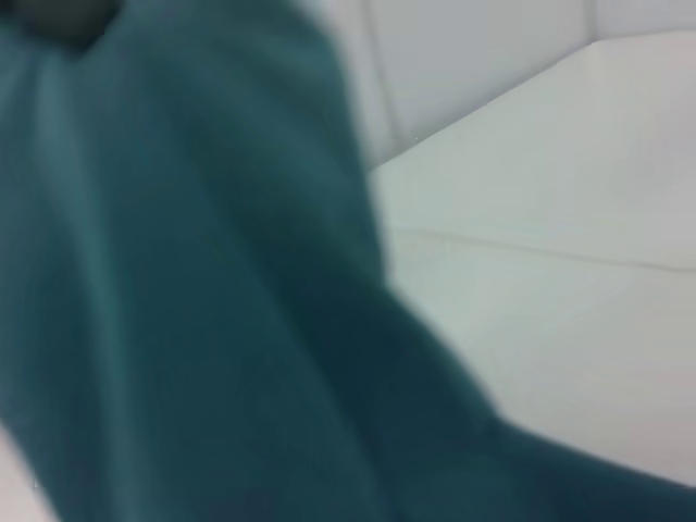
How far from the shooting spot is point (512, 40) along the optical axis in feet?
3.093

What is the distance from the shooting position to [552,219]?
0.527 m

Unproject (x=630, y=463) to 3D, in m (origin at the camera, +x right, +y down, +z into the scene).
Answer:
(0.117, 0.085, 0.284)

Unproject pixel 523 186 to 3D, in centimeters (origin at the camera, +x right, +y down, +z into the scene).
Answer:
(15.6, -7.1, 60.9)

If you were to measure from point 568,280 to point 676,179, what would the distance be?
0.533ft

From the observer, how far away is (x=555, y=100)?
32.95 inches

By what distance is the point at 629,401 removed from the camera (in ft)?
1.044

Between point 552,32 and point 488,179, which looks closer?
point 488,179

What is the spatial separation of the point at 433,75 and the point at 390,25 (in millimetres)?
91

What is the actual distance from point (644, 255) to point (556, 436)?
0.590ft

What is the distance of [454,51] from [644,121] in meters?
0.307

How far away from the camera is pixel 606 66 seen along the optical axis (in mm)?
907

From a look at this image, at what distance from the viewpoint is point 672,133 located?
61.7 centimetres

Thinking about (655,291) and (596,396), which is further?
(655,291)

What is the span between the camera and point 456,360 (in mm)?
392

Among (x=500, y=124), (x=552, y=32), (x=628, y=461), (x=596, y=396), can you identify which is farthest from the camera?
(x=552, y=32)

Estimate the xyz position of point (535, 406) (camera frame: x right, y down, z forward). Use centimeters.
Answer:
(9.1, 7.2, 33.5)

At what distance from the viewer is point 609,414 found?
1.029 feet

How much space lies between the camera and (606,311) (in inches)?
15.40

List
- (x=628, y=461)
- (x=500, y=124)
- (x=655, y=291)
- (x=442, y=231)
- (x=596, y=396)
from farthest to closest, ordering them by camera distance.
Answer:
(x=500, y=124)
(x=442, y=231)
(x=655, y=291)
(x=596, y=396)
(x=628, y=461)

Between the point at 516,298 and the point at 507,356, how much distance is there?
0.213ft

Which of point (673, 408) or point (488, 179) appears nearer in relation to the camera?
point (673, 408)

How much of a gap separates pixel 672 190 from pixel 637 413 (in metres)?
0.260
